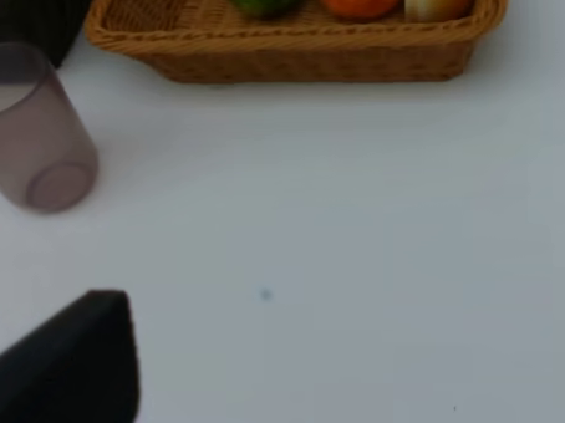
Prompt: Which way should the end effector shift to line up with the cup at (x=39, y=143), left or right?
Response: left

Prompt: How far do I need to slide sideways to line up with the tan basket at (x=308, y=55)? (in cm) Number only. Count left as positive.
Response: +5.5

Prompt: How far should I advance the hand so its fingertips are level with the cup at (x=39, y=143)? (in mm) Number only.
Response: 275

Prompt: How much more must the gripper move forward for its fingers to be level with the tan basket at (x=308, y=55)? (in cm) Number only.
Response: 35.1

